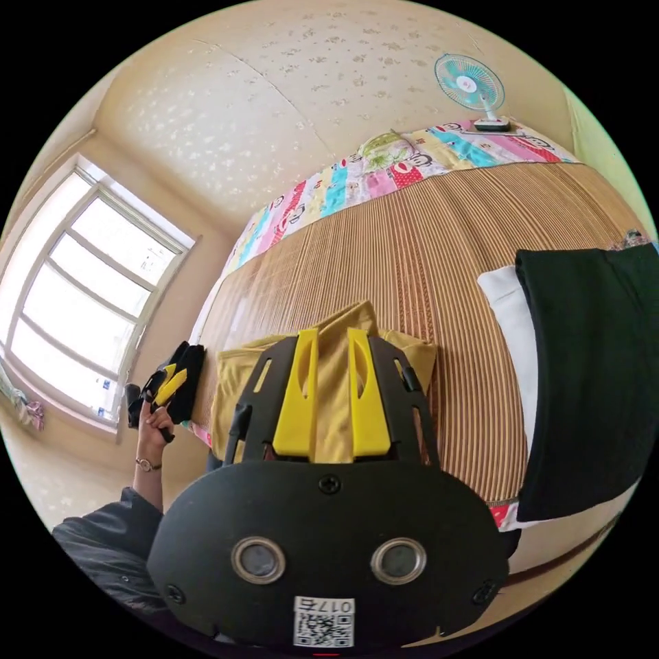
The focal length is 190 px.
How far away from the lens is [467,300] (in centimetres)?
26.5

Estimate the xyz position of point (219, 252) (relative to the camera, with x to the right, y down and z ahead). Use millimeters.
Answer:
(-1009, -770, 1517)

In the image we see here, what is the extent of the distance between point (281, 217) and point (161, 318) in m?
1.145

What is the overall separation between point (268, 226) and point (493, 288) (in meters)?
1.154

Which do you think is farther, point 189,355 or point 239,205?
point 239,205

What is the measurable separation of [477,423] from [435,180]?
646mm

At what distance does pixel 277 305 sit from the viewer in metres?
0.563

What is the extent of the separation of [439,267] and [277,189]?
4.625 ft

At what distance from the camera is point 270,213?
112.7 cm

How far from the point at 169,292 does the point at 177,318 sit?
0.222 m

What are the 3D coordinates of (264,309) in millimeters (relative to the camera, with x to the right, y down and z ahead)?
(-207, -87, 598)

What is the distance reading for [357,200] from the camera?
0.597 m

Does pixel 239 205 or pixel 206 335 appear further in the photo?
pixel 239 205

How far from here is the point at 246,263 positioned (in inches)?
36.15

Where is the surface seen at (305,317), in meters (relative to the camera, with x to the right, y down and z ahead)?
(-0.059, -0.047, 0.466)

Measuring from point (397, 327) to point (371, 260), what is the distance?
196mm

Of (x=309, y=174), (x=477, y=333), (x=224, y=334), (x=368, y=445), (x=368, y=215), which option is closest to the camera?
(x=368, y=445)

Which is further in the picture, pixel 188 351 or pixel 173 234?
pixel 173 234

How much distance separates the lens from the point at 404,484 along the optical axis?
0.141 ft

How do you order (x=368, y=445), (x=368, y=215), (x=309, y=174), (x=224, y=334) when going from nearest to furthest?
(x=368, y=445)
(x=368, y=215)
(x=224, y=334)
(x=309, y=174)

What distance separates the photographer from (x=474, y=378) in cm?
21.8

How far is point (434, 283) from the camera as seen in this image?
1.028 feet

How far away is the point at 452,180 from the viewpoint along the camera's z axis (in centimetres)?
38.3
